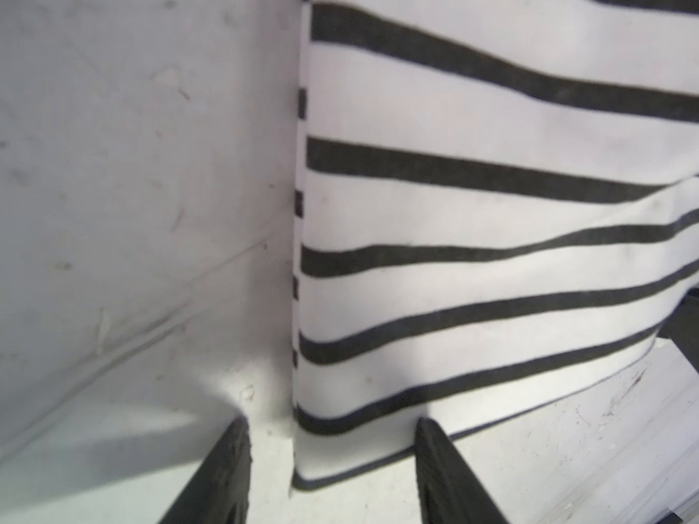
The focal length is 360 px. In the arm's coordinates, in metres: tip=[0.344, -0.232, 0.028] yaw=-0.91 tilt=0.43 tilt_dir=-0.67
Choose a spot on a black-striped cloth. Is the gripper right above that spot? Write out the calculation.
Black-striped cloth: at (560, 87)
Spot straight below the gripper: (317, 409)
Error right in the image ≈ 0.038 m
Error up in the image ≈ 0.082 m
Image right, in the arm's axes = (cos(yaw), sin(yaw)) = (cos(-0.91), sin(-0.91)) = (0.614, -0.790)
Image up, in the arm's axes = (-sin(yaw), cos(yaw)) = (0.790, 0.614)
Move = error right × image right + error up × image up = 0.038 × (0.614, -0.790) + 0.082 × (0.790, 0.614) = (0.088, 0.020) m
Target = tip + move = (0.344, -0.232) + (0.088, 0.020) = (0.432, -0.212) m
Distance to move = √(0.088² + 0.020²) = 0.090 m
Lined up (within 0.02 m)? 0.090 ≥ 0.02, so no
